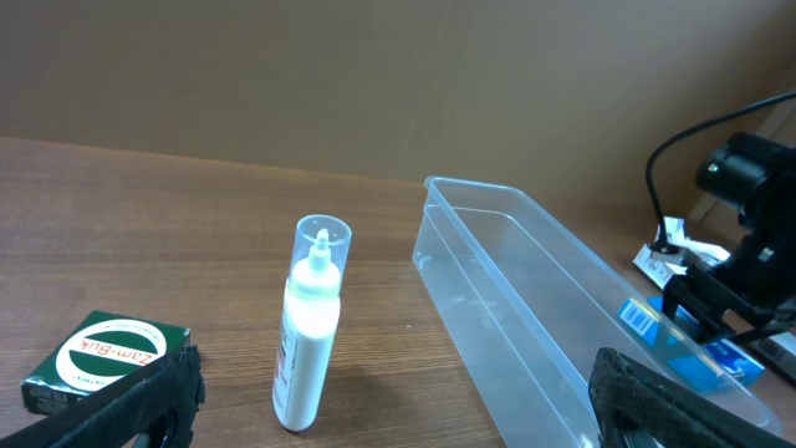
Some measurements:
| jaw tip to the bottle seen at (311, 306) distance | 12.8 cm. |
| jaw tip to the container seen at (513, 319) distance | 21.2 cm. |
| jaw tip to the green box seen at (115, 342) distance | 24.2 cm. |
